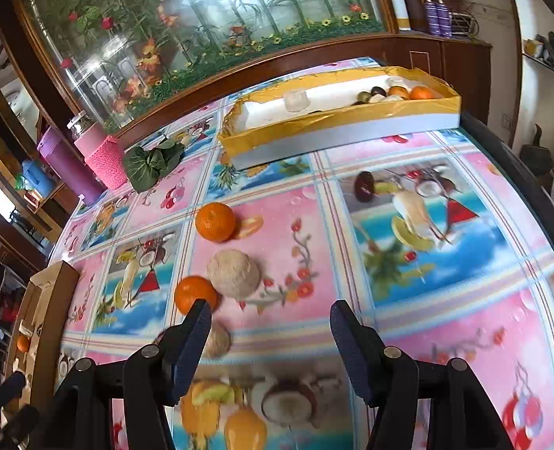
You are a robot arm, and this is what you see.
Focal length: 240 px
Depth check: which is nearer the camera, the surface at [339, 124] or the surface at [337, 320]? surface at [337, 320]
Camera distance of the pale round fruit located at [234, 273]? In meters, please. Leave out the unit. 0.159
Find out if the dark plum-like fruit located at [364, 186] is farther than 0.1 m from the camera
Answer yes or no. Yes.
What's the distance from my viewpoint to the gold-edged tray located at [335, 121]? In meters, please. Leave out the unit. 0.228
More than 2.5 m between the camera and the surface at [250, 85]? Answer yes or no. No.
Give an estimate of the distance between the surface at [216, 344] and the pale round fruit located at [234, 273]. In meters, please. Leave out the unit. 0.052
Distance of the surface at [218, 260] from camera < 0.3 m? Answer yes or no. Yes.
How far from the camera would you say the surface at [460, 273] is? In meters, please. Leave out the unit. 0.128
